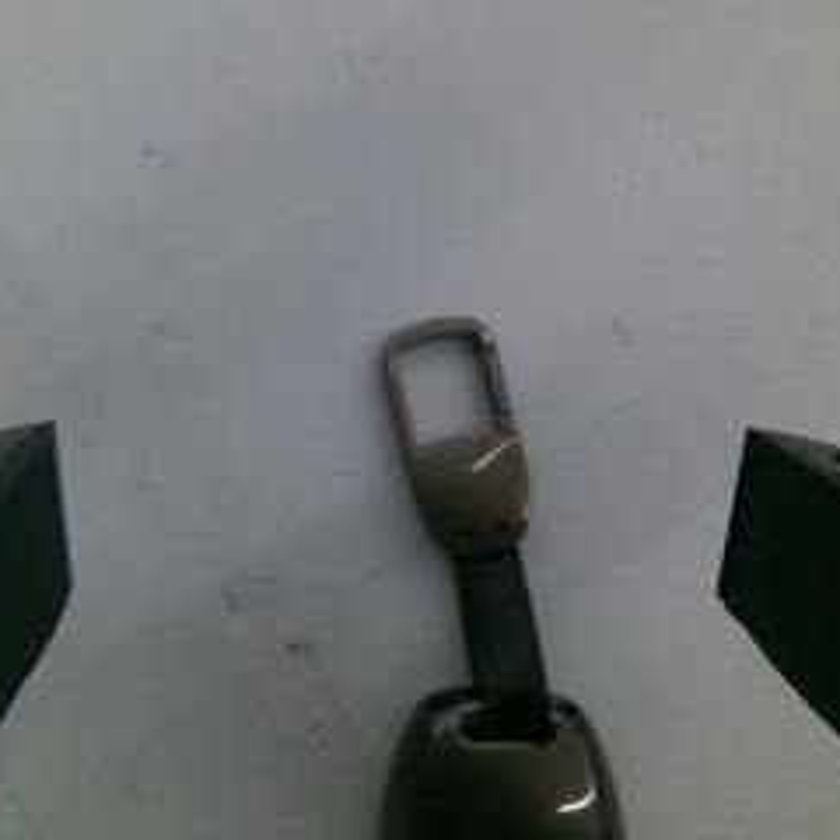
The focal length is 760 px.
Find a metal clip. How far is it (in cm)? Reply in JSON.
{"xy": [449, 372], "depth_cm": 14.7}
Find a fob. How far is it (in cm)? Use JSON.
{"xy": [495, 775], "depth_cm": 12.3}
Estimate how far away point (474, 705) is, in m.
0.13
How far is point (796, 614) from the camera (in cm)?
8.6
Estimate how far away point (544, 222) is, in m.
0.15
